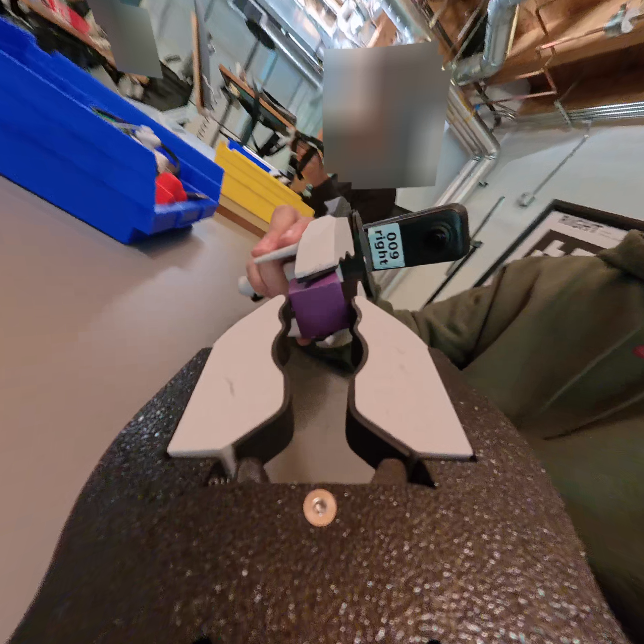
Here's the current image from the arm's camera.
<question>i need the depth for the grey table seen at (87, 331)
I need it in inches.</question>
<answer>About 7.3 inches.</answer>
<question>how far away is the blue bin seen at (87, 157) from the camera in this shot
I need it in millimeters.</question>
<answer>About 247 millimeters.</answer>
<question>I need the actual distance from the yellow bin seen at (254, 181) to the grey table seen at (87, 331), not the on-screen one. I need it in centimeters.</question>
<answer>About 63.3 centimeters.</answer>
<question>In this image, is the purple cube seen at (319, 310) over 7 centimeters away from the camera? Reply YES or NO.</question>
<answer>YES.</answer>
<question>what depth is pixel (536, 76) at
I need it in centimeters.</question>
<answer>About 299.1 centimeters.</answer>
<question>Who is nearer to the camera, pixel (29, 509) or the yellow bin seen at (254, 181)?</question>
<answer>Pixel (29, 509).</answer>
